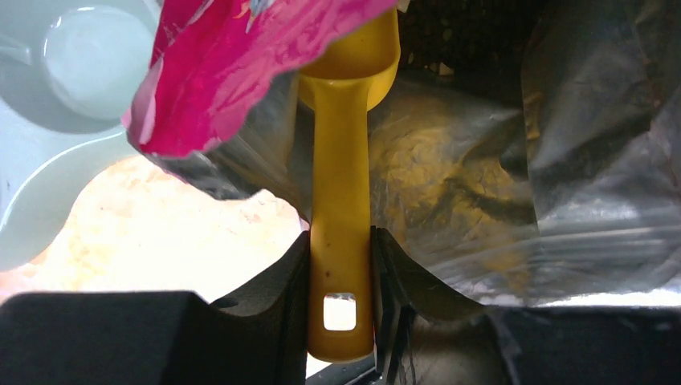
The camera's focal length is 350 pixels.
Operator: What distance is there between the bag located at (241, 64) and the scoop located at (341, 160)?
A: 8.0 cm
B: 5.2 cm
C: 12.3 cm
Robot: B
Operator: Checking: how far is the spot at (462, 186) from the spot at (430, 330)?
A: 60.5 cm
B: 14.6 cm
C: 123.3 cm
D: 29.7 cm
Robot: B
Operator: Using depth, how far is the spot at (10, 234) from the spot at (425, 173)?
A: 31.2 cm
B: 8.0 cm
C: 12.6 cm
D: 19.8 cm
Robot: A
